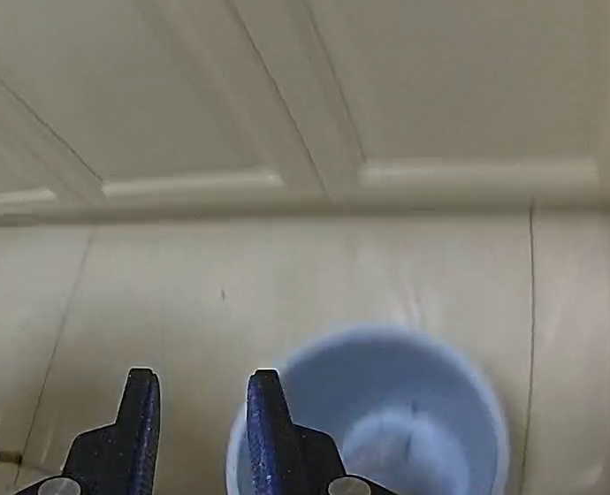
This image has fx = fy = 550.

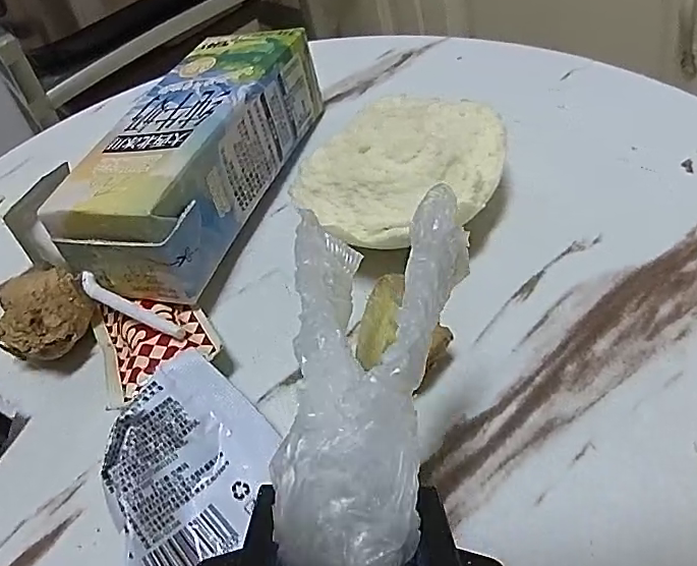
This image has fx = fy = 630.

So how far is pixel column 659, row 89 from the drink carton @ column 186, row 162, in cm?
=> 19.2
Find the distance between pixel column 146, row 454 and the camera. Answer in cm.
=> 14.7
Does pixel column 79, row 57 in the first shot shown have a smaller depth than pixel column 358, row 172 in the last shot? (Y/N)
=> N
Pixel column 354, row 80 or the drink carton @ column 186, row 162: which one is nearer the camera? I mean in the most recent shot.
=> drink carton @ column 186, row 162
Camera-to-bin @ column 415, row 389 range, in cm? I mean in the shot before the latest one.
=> 61.1
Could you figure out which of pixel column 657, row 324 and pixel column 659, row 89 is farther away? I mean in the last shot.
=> pixel column 659, row 89
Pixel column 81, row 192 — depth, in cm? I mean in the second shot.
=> 17.9
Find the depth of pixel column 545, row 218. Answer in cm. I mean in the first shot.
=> 74.0
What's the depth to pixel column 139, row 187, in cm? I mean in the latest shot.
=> 17.5
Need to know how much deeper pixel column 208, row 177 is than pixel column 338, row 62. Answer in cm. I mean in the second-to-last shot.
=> 23.6
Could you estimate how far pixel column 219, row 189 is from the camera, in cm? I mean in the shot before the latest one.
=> 77.9
